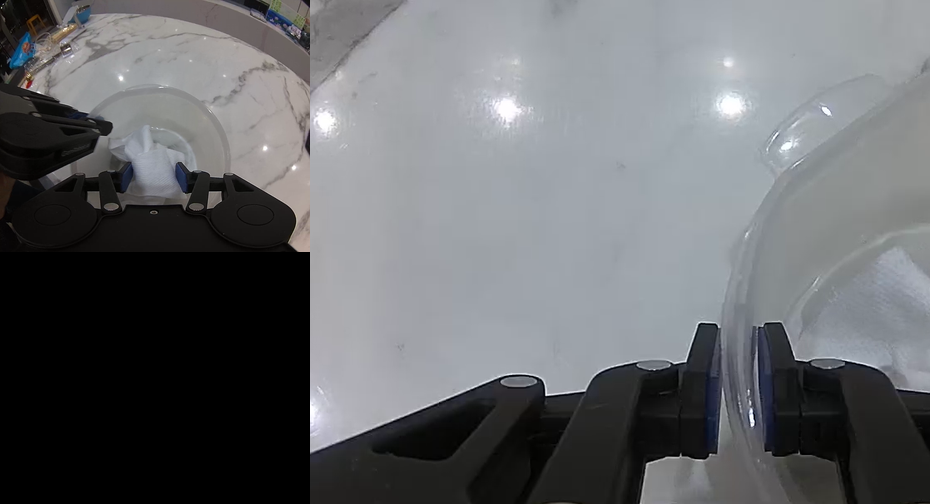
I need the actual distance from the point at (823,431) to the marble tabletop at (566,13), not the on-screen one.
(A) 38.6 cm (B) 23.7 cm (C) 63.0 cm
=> (B) 23.7 cm
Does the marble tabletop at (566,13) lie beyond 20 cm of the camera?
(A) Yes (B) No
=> (A) Yes
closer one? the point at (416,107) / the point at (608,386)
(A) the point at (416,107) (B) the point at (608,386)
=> (B) the point at (608,386)
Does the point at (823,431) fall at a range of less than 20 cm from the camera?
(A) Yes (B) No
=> (A) Yes
